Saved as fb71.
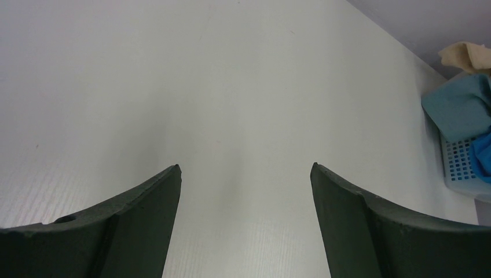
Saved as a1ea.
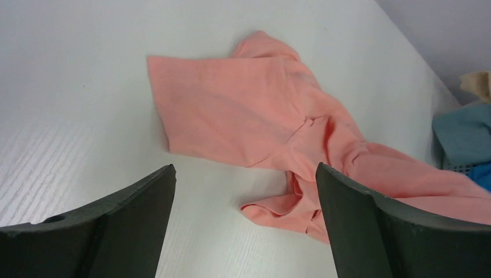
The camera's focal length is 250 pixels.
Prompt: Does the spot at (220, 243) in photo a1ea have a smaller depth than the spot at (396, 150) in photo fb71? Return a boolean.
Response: True

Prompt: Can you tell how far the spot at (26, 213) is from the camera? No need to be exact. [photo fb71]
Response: 205 mm.

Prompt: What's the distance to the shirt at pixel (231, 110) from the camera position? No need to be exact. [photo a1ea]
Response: 325 mm.

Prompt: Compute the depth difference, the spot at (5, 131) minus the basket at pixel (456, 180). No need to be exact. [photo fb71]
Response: -359 mm.

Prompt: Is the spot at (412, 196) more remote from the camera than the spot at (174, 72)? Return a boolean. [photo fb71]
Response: True

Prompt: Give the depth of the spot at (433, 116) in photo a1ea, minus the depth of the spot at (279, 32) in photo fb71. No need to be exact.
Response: 239 mm.

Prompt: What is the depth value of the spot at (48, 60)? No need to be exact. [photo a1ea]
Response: 228 mm.

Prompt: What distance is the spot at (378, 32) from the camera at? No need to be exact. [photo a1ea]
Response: 544 mm.

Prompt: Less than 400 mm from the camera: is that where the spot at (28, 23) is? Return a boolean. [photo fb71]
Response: True

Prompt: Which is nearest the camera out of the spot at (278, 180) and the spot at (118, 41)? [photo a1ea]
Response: The spot at (118, 41).

